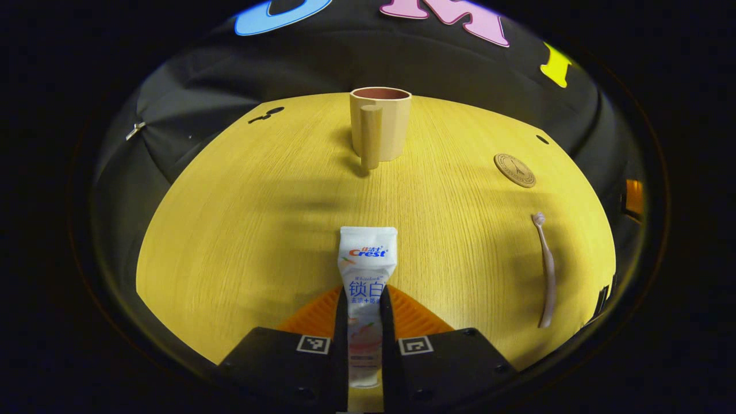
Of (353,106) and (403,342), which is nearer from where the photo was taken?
(403,342)

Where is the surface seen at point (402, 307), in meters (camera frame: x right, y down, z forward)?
(0.023, 0.071, 0.104)

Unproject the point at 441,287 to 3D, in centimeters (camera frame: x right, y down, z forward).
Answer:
(6.4, 7.5, 13.8)

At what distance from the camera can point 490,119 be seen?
0.379m

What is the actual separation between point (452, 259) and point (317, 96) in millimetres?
569

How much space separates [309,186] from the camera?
0.672 feet

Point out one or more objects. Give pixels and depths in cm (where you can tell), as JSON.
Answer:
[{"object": "toothpaste tube", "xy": [365, 269], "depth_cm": 12.5}, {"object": "round coaster", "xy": [514, 169], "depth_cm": 24.0}, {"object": "yellow wooden desktop", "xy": [248, 229], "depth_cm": 16.8}, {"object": "cup", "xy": [380, 124], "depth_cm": 15.5}, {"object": "toothbrush", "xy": [549, 284]}]

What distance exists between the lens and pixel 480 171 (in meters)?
0.231

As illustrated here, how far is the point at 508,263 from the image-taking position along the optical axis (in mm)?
147

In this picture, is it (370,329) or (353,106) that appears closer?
(370,329)

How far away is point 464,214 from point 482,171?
0.107m

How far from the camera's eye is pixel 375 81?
0.404 m

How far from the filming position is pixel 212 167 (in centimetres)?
24.2

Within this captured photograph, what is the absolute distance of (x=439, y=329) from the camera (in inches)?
3.01

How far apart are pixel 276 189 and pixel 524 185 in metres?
0.367

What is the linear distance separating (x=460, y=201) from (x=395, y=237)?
0.350 ft

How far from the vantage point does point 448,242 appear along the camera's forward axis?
0.164 metres

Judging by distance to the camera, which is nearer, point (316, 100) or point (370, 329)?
point (370, 329)
